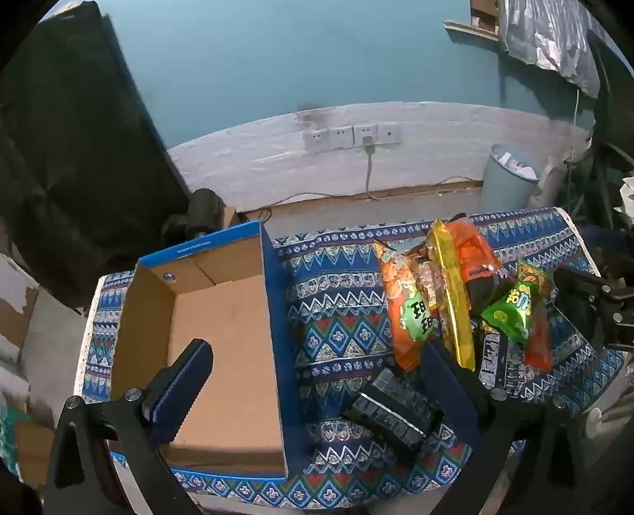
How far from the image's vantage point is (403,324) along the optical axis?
27.3 cm

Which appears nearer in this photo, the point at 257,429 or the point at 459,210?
the point at 257,429

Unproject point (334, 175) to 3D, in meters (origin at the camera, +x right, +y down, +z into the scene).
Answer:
(0.068, -0.315, 0.939)

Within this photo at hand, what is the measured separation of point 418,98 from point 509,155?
38.0cm

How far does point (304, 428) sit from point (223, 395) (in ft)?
0.409

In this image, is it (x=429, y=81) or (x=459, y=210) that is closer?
(x=429, y=81)

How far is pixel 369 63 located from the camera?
0.596 m

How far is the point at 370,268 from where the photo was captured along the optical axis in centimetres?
38.2

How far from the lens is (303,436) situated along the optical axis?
229 mm

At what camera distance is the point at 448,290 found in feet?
0.902

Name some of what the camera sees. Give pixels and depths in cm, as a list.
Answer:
- patterned cloth [337, 332]: 31.6 cm
- dark snack pack [393, 410]: 22.8 cm

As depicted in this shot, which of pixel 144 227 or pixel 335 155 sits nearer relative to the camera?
pixel 144 227

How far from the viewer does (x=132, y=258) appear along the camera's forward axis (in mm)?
594

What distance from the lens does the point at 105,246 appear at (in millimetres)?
485

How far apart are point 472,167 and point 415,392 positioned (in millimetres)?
1029

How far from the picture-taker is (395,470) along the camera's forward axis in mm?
199

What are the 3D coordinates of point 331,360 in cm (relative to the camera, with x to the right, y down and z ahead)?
(1.8, 12.8, 29.5)

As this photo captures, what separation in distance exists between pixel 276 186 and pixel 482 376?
914 millimetres
